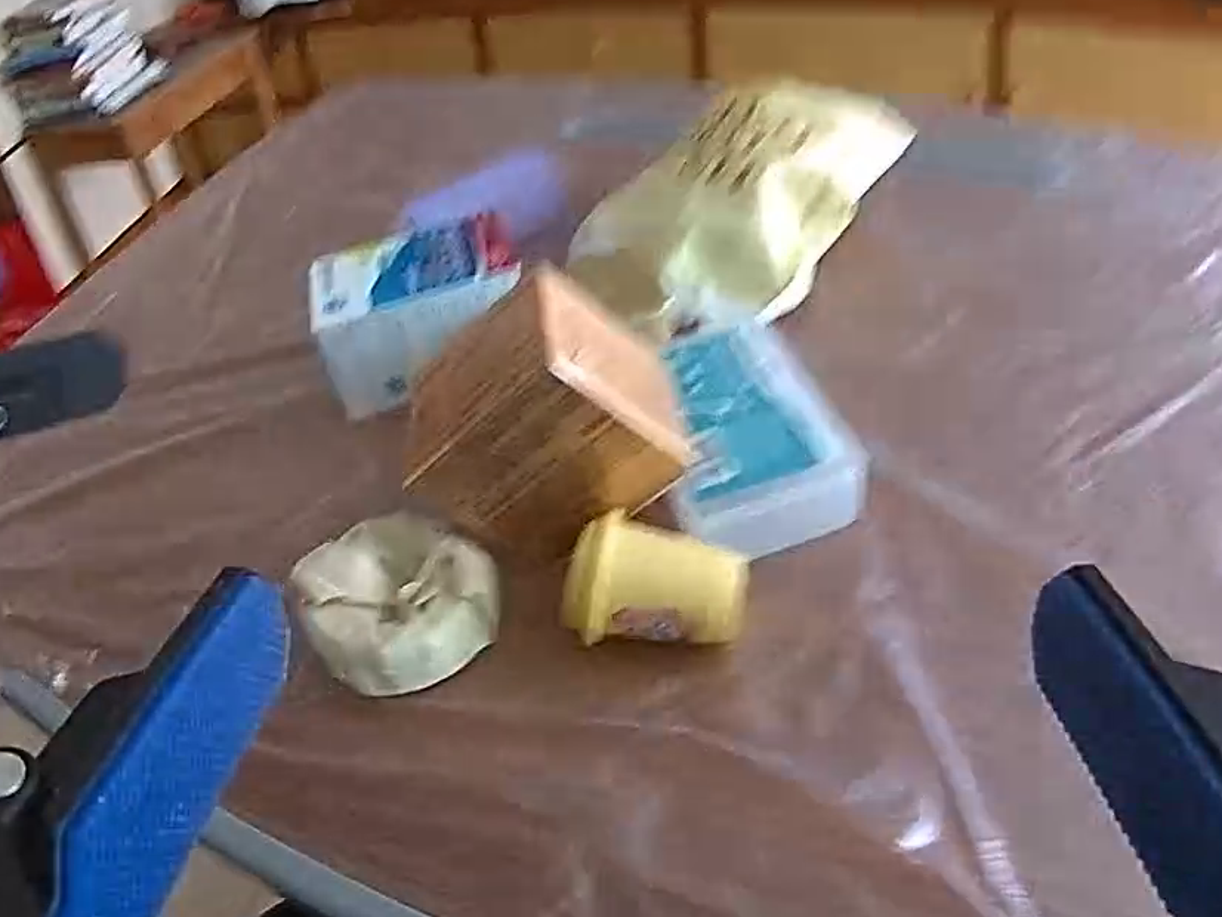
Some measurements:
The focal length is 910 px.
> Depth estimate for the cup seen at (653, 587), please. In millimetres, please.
Approximately 230 mm.
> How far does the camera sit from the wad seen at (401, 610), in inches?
It's about 9.0 in away.
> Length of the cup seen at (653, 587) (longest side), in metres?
Roughly 0.049 m at its longest.
